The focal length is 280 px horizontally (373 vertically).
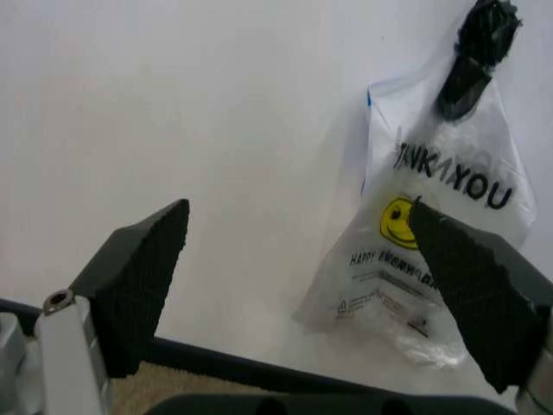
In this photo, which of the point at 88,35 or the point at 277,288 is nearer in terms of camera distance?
the point at 88,35

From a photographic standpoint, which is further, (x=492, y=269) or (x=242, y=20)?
(x=242, y=20)

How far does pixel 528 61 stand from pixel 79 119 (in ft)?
2.244

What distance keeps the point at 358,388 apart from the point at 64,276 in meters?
0.610

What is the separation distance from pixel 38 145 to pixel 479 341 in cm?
55.1

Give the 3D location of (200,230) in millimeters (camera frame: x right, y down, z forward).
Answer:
(-126, 29, 482)

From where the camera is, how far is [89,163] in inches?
17.18

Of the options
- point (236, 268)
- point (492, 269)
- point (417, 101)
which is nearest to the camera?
point (492, 269)

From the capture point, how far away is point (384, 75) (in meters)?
0.422

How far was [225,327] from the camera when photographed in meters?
0.551

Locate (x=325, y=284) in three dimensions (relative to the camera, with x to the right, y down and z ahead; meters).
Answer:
(0.075, 0.085, 0.413)

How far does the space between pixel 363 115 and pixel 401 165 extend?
83 mm

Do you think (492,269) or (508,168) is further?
(508,168)

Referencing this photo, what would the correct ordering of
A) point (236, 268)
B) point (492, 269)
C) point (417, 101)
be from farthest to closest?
1. point (236, 268)
2. point (417, 101)
3. point (492, 269)

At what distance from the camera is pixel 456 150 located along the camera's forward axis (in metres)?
0.433

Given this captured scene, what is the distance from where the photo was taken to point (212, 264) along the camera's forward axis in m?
0.505

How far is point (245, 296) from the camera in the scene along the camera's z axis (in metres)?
0.530

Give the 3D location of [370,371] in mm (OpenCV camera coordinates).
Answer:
(211, 269, 614)

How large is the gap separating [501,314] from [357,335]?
1.762ft

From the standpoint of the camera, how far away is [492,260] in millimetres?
82

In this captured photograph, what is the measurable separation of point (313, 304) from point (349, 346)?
8.70 inches

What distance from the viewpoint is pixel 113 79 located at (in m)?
0.402

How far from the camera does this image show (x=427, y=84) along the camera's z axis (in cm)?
38.2
